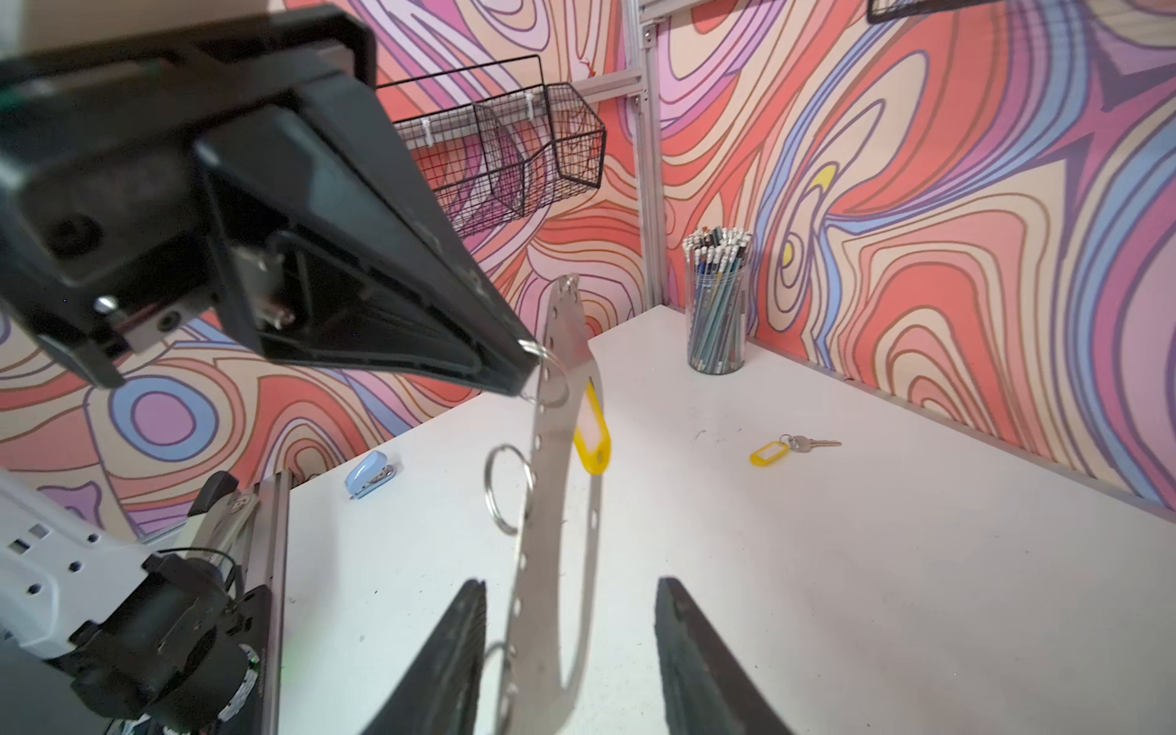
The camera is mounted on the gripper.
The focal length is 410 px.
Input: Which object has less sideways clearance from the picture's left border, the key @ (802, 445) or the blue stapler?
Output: the blue stapler
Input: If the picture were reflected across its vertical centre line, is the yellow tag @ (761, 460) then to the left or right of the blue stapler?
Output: left
